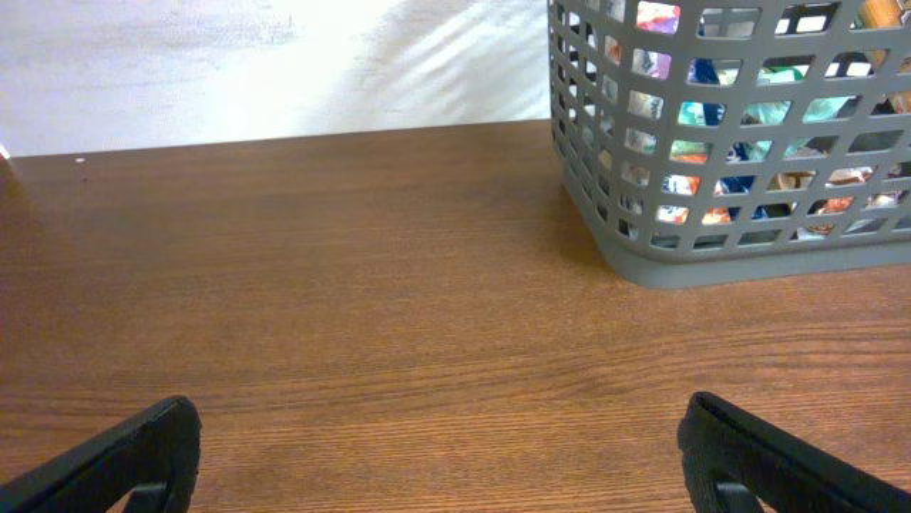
[INFO] gripper line to the basket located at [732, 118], vertical (wrist cam): Up by 31 mm
[INFO] axial distance tip to the basket: 181 mm
